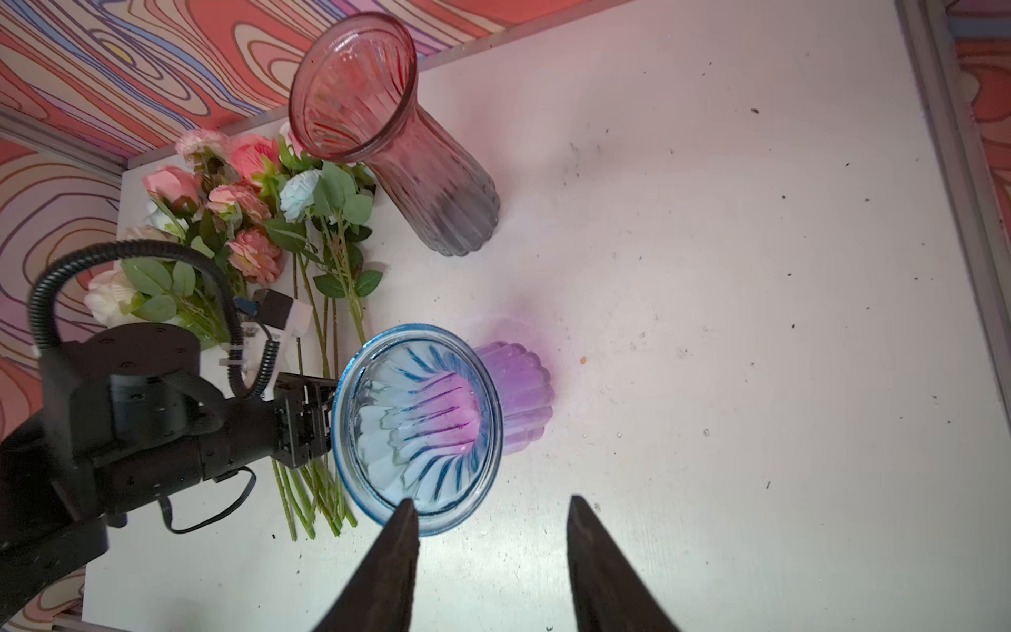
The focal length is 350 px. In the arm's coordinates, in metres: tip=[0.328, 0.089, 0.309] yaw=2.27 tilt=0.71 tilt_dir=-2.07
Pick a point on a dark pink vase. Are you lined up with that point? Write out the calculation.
Dark pink vase: at (359, 119)
Where the gripper would land, going straight down: (565, 419)
Gap right in the image ≈ -0.128 m
Gap up in the image ≈ 0.220 m
Image right, in the arm's axes = (cos(yaw), sin(yaw)) = (cos(2.27), sin(2.27)) = (-0.644, 0.765)
Image up, in the arm's axes = (-sin(yaw), cos(yaw)) = (-0.765, -0.644)
Move = gap right × image right + gap up × image up = -0.128 × (-0.644, 0.765) + 0.220 × (-0.765, -0.644) = (-0.086, -0.240) m
Goal = tip + move = (0.328, 0.089) + (-0.086, -0.240) = (0.242, -0.151) m
Distance to move = √((-0.086)² + (-0.240)²) = 0.255 m
Lined up (within 0.02 m)? 0.255 ≥ 0.02, so no
